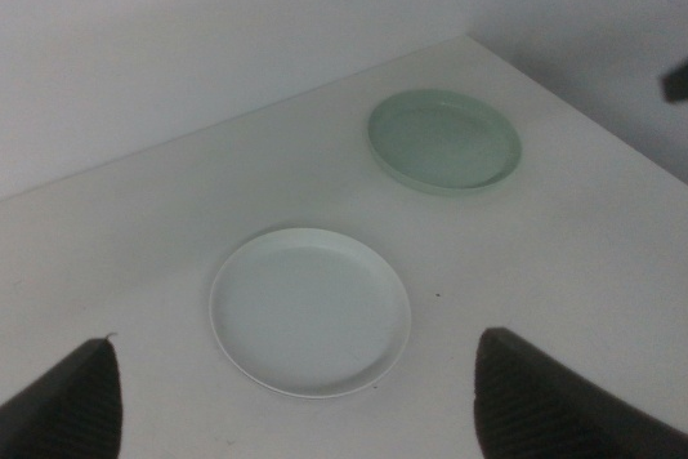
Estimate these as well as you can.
whats the distance to the pale bowl at <307, 311> from the gripper fingers
Answer in metres. Number only.
0.44
